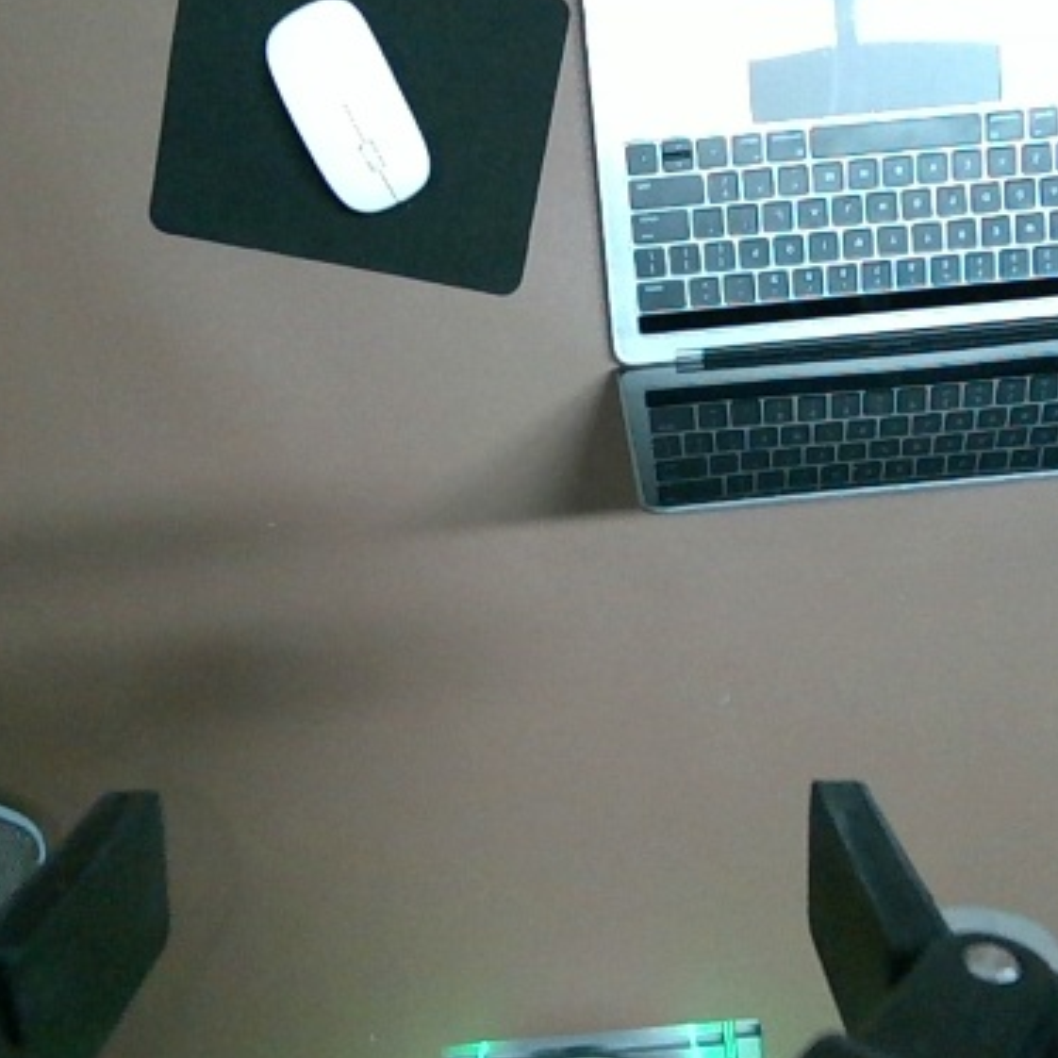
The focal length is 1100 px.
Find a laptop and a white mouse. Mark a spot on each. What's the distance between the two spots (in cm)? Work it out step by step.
Laptop: pixel (881, 157), depth ≈ 58.7 cm
White mouse: pixel (335, 80), depth ≈ 57.0 cm
Gap in the image plane ≈ 29.2 cm
Depth gap = 58.7 - 57.0 = 1.7 cm
Straight-line distance = √(gap in the image plane² + depth gap²) = √(29.2² + 1.7²) = 29.2 cm
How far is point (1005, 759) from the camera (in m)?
0.640
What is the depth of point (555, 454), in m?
0.616
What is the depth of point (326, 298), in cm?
60.4
